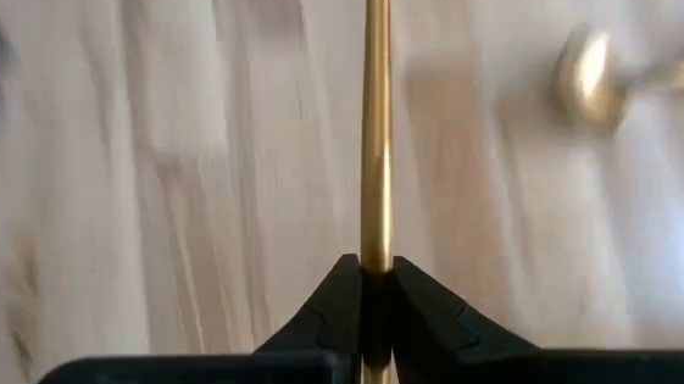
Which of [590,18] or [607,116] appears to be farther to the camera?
[590,18]

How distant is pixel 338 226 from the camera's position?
18.4 centimetres

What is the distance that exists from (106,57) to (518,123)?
204 mm

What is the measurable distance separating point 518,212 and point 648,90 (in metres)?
0.10

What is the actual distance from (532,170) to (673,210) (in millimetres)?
76

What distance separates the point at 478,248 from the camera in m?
0.19

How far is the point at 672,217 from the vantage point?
19.8cm

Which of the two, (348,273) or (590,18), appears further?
(590,18)

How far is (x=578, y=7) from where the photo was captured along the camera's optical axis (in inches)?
8.38

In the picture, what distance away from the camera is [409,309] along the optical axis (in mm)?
76

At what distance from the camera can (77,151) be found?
0.18 m

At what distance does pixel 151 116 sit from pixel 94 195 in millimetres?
45

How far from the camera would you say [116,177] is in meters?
0.18

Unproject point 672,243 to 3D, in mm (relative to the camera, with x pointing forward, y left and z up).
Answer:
(196, -165, -26)

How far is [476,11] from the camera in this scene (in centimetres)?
20.8

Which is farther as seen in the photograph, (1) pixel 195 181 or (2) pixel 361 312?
(1) pixel 195 181

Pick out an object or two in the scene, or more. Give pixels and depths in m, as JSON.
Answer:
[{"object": "gold spoon handle", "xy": [377, 128], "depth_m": 0.099}]

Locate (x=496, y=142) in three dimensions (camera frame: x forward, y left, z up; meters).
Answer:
(0.197, -0.077, 0.025)
